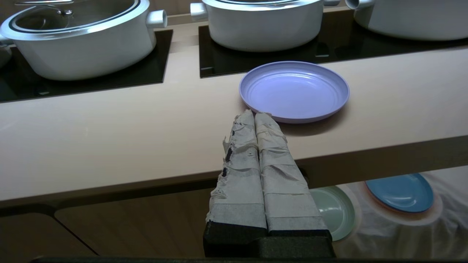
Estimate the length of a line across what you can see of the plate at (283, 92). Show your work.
Real size: about 19.5 cm
Edges: (239, 92), (349, 92)
Size in pixels = 349 - 239 = 110 px
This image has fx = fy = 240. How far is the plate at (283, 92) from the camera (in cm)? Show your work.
Depth = focal length * real size / size in pixels = 240 * 19.5 / 110 = 42.5 cm
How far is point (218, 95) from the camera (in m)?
0.48
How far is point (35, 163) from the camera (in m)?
0.38
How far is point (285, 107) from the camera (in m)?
0.42
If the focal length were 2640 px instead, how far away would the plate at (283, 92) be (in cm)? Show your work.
Depth = focal length * real size / size in pixels = 2640 * 19.5 / 110 = 468.0 cm
